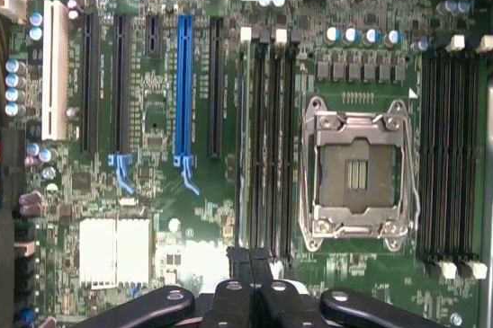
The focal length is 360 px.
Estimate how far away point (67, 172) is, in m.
0.23
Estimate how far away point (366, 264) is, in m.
0.24
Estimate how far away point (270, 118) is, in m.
0.24
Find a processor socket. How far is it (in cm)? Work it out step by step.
Location: (357, 189)
Opposite edges: (359, 113), (359, 237)
Apparent size = 237 - 113 = 124 px
Physical size ≈ 8.3 cm
Depth = focal length * physical size / apparent size = 360 * 8.3 / 124 = 24.1 cm
